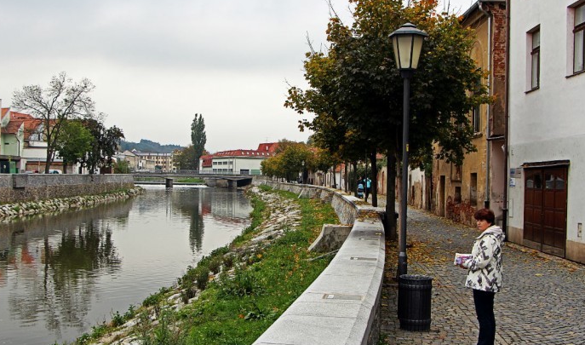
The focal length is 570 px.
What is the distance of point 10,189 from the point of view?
1664 inches

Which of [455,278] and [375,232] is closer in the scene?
[455,278]

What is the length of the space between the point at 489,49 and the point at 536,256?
9.09m

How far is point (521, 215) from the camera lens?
16259 millimetres

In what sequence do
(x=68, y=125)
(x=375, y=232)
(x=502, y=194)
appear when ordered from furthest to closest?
1. (x=68, y=125)
2. (x=502, y=194)
3. (x=375, y=232)

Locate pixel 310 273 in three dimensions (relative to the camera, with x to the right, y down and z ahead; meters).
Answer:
(0.33, 1.87, 10.61)

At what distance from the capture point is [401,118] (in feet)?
43.2

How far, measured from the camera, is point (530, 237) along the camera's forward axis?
613 inches

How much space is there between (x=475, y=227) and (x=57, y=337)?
14821mm

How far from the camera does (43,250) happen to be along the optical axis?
24224mm

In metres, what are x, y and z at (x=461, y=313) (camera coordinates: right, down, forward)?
(2.39, 1.98, 7.97)

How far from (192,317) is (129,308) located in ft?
14.4

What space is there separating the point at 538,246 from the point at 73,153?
60.1 m

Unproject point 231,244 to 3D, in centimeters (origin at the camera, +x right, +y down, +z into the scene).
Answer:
(-256, 303, 2390)

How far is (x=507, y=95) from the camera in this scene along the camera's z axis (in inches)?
689

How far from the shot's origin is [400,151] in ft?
47.2

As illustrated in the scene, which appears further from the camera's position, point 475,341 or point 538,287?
point 538,287

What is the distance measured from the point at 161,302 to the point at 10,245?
15.6 m

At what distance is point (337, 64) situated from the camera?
519 inches

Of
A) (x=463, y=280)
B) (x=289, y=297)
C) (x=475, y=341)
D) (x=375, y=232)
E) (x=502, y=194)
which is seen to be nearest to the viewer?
(x=475, y=341)

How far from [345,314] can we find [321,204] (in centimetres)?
3086

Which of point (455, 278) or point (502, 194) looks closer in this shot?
point (455, 278)

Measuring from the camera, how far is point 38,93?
5616cm
